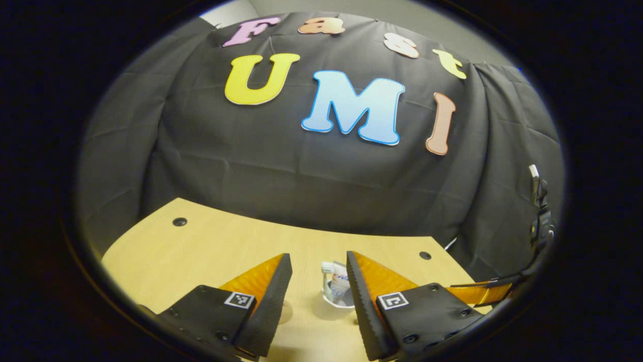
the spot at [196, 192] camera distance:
29.5 inches
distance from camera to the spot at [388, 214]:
33.0 inches
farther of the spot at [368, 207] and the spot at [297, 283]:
the spot at [368, 207]
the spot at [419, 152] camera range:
29.9 inches
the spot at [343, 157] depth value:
30.3 inches
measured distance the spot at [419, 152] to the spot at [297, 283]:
34.5 inches
